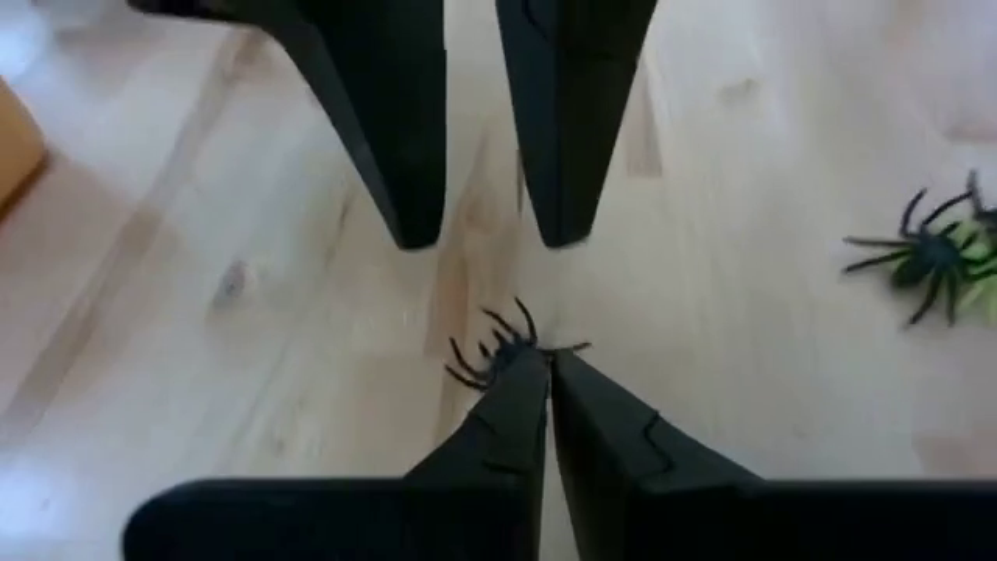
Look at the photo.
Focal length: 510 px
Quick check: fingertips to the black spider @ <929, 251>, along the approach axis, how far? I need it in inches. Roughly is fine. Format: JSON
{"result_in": 1}
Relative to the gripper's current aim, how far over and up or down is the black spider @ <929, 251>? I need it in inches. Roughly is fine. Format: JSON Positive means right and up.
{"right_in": 4, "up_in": 1}
